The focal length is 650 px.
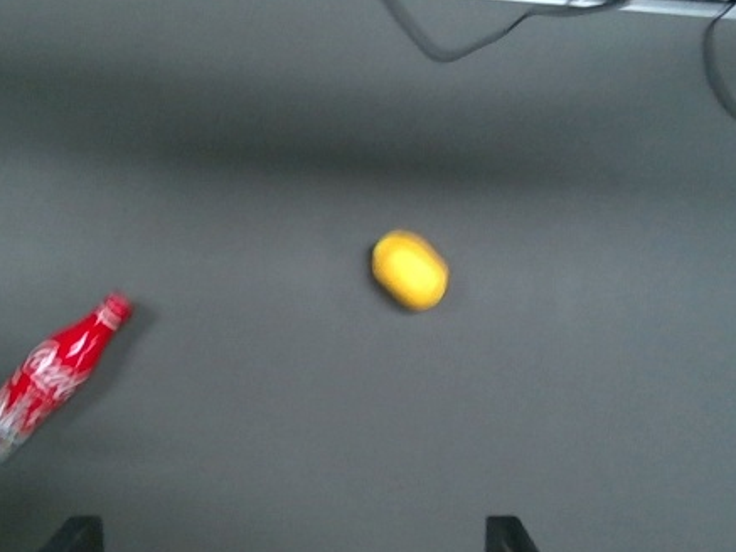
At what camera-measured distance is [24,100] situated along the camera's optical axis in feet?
2.06

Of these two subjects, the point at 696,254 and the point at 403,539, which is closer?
the point at 403,539

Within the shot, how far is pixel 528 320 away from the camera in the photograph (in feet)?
2.23

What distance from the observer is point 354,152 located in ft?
2.19

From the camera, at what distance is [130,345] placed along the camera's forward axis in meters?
0.63

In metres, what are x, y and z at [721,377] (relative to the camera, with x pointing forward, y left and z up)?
(0.704, -0.374, -0.109)

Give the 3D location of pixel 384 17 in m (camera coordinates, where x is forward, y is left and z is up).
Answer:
(0.675, -0.016, 0.264)

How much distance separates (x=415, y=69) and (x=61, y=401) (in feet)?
1.58

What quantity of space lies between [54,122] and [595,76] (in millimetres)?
555

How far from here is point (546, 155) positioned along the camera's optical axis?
2.266 feet

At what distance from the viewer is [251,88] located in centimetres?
65.7

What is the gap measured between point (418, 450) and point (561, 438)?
15.1 cm

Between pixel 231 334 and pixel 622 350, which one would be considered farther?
pixel 622 350

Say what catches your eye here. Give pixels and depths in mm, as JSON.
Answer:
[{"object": "yellow lemon", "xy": [410, 271], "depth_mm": 623}]

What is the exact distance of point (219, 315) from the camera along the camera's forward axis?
644mm

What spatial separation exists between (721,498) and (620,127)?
40.9 centimetres

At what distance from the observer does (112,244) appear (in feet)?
2.08
